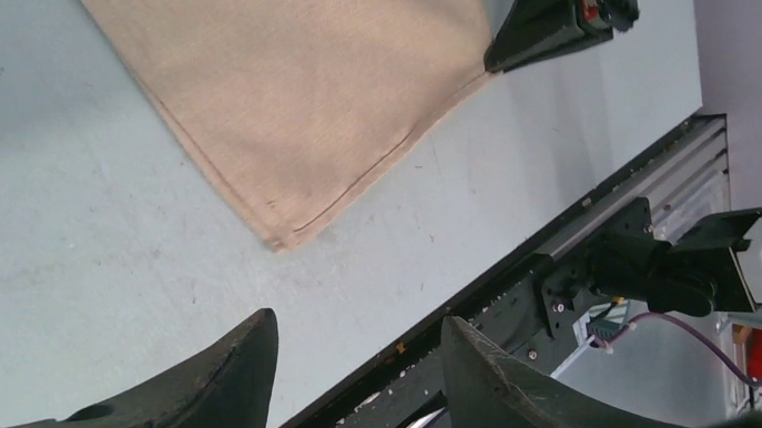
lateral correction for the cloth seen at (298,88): Left.
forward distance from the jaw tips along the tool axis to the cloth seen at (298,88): 8.1 in.
